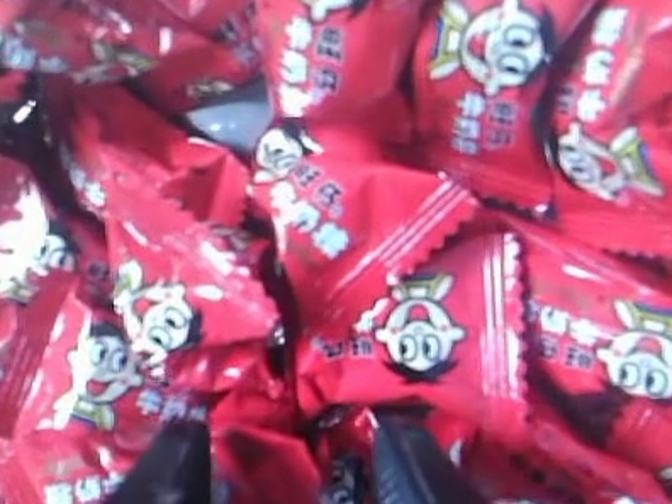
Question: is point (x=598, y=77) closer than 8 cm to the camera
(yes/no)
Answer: no

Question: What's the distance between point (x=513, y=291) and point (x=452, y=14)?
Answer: approx. 4.2 cm

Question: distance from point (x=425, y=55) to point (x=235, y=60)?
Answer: approx. 3.0 cm

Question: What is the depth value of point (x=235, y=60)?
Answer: approx. 12.6 cm

